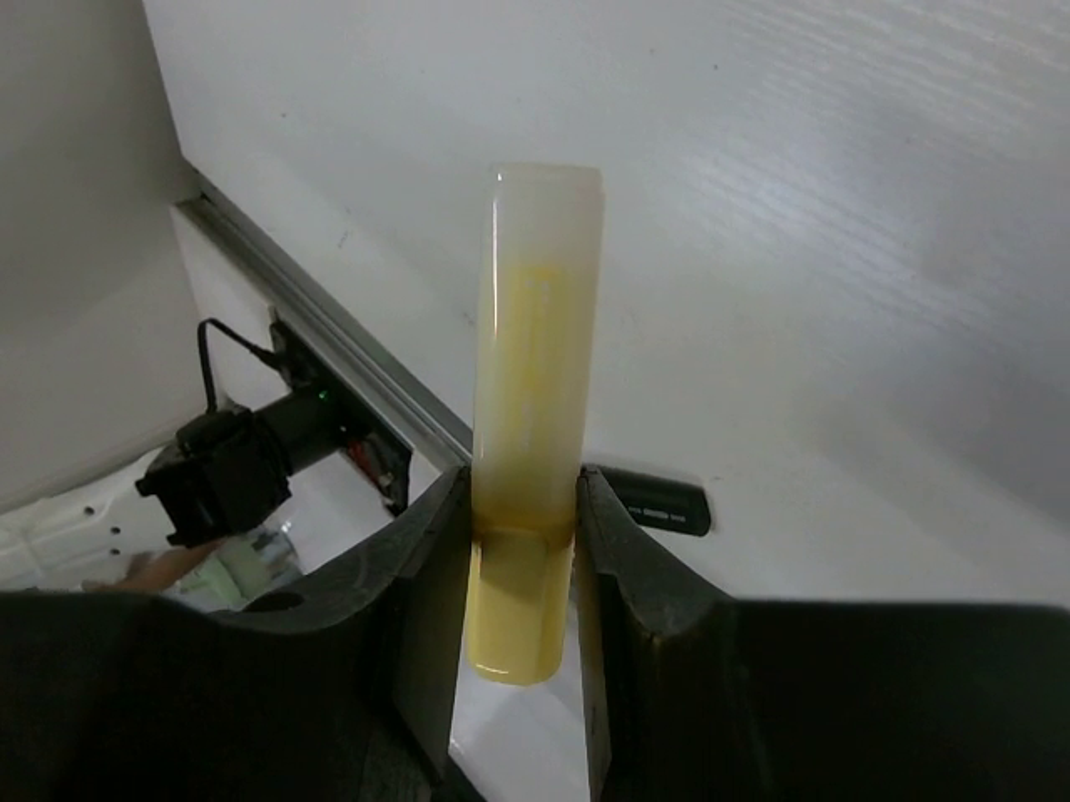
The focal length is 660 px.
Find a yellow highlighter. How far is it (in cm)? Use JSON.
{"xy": [544, 233], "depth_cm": 12.3}
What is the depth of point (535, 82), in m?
0.26
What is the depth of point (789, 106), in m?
0.19
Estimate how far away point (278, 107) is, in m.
0.42
